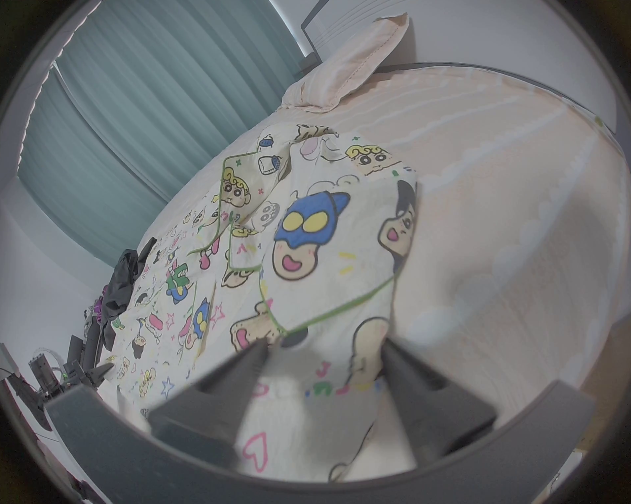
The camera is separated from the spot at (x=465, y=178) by 98 mm.
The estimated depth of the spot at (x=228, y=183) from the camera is 184 mm.
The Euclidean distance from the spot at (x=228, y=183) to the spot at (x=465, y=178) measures 238 mm.
